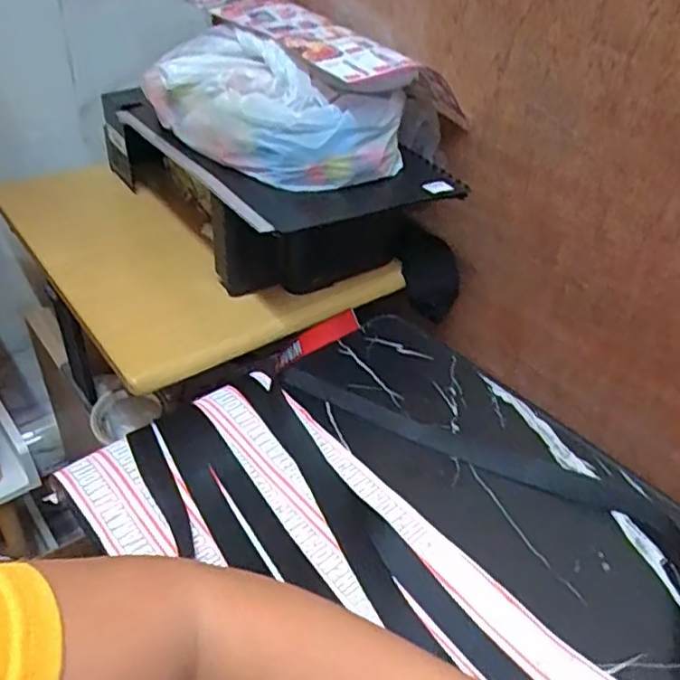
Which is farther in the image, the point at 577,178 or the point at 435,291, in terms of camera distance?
the point at 435,291

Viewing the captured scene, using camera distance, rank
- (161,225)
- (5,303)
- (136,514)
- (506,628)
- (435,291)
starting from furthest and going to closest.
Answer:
(5,303), (435,291), (161,225), (136,514), (506,628)

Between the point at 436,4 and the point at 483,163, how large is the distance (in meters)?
0.181

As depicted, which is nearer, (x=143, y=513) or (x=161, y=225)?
(x=143, y=513)

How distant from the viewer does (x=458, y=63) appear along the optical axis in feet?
2.395

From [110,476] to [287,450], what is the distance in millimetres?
149

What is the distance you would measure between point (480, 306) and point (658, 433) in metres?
0.241

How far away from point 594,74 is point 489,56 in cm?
12.3

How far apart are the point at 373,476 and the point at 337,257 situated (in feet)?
0.778

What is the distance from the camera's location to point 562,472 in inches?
22.62

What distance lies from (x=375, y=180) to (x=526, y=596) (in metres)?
0.406

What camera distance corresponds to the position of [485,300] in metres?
0.786

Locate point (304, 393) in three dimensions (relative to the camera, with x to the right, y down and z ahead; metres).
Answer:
(-0.034, 0.052, 0.624)

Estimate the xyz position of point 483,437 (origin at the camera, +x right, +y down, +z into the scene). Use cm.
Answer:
(13.4, 9.1, 60.6)

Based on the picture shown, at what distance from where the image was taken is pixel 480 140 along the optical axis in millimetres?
731

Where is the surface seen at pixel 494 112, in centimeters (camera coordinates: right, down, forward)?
(16.9, -24.9, 71.0)

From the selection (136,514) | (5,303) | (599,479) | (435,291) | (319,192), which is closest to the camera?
(136,514)

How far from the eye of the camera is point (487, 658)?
0.448 metres

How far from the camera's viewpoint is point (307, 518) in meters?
0.525

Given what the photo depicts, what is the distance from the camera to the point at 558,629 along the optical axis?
0.471 metres

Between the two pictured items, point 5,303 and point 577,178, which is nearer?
point 577,178

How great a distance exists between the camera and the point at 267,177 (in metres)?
0.641

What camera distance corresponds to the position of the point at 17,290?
1.056 metres
